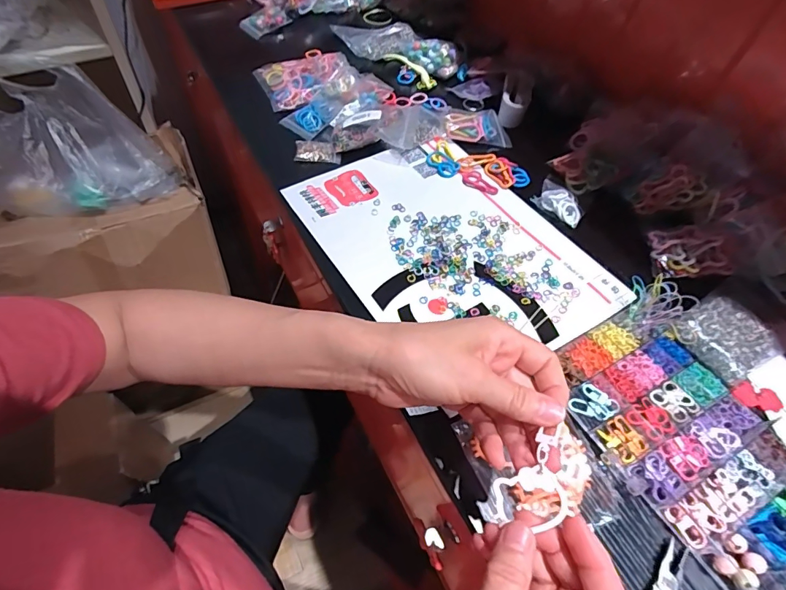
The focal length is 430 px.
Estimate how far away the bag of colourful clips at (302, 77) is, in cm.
63.4
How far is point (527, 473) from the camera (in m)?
0.253
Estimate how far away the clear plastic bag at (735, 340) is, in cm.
40.3
